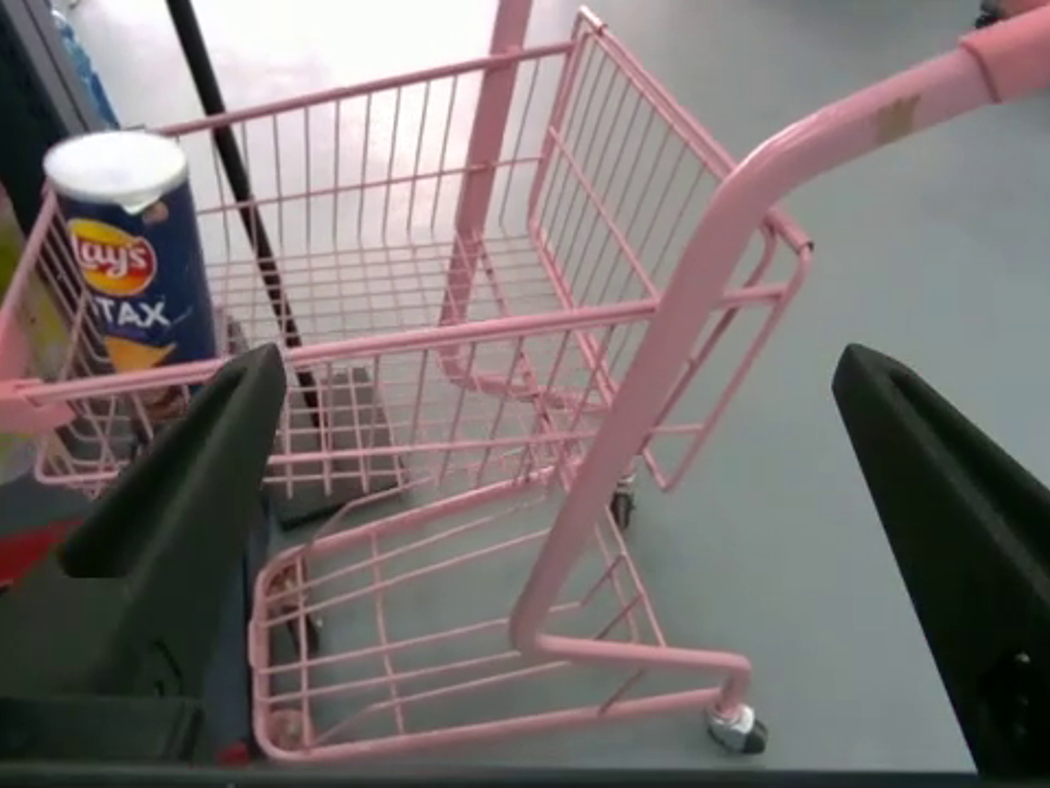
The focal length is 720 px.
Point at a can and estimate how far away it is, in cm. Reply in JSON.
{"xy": [117, 171], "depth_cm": 36.7}
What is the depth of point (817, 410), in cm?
132.3
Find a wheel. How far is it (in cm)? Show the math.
Pixel: (738, 732)
Endpoints: (709, 729), (766, 729)
Size in the image = 766 − 709 = 57 px
True size ≈ 7.6 cm
Distance from the camera = focal length × true size / size in the image = 720 × 7.6 / 57 = 96.0 cm
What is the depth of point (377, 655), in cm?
93.5
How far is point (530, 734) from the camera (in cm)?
88.3
